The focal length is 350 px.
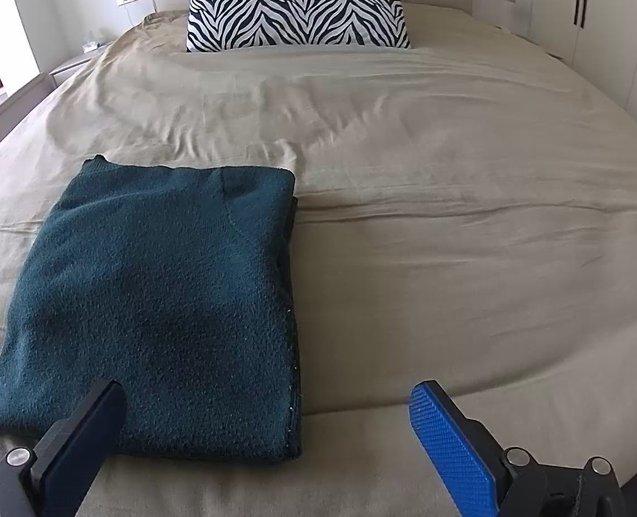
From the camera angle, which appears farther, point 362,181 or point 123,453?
point 362,181

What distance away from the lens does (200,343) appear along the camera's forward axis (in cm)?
19.1

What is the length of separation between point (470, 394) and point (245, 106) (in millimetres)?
435

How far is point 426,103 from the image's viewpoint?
465 millimetres

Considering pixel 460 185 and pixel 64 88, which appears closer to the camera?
pixel 460 185

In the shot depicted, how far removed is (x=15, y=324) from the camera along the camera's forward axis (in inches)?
7.21

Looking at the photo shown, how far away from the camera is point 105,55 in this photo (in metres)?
0.881

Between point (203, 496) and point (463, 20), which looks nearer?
point (203, 496)

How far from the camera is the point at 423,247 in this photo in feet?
0.871

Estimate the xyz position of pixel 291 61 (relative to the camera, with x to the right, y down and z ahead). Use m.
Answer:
(-0.039, -0.384, 0.598)

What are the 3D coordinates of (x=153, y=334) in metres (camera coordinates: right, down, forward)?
(-0.098, 0.045, 0.189)

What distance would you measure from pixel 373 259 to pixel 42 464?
0.235 metres

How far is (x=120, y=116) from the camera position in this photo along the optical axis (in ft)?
1.512

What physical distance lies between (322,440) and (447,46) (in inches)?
39.00

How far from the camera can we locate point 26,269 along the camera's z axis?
0.699ft

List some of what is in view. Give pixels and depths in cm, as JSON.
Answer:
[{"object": "dark teal sweater", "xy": [164, 315], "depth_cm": 19.5}, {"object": "zebra-striped pillow", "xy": [296, 7], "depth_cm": 68.1}]

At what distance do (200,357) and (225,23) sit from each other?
850 millimetres

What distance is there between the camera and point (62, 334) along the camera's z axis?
0.181 metres
